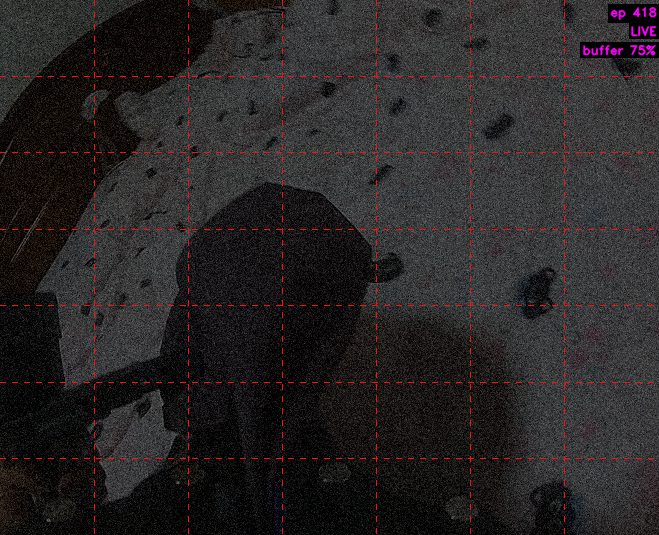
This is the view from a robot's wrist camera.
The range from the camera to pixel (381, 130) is 17.9 in.
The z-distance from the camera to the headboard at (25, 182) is 44.1 in.
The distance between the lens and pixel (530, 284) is 8.9 in.
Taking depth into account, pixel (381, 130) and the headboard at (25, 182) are 50.3 in apart.
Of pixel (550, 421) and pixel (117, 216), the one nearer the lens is pixel (550, 421).
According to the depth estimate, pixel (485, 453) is 7.5 in from the camera.
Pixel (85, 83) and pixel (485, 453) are 62.2 in apart.
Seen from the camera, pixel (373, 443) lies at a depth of 9.5 in.
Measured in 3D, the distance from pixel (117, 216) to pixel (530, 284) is 37.6 in.
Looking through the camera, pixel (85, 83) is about 47.5 in away.
